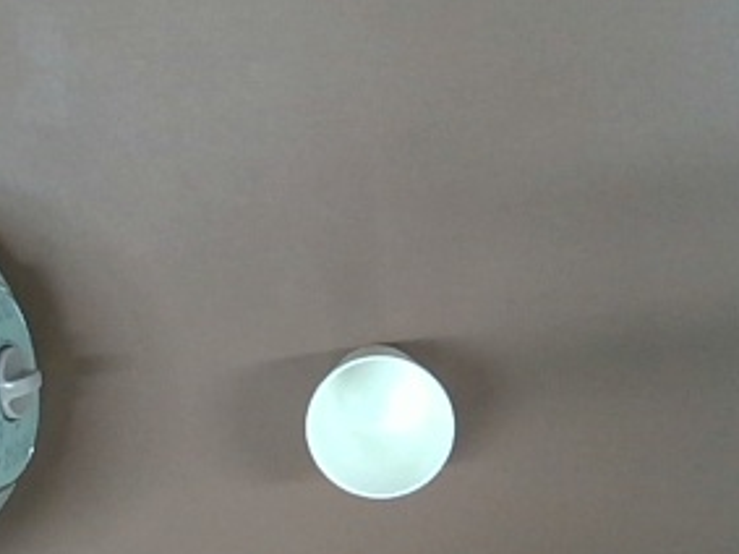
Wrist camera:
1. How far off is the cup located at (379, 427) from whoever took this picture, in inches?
21.0 inches
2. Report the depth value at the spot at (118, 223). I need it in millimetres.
596 millimetres
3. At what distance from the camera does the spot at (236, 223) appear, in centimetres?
59.8 centimetres
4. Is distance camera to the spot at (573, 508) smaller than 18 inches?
nope
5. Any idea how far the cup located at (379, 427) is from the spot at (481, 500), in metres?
0.123 metres
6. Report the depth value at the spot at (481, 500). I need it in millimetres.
622 millimetres
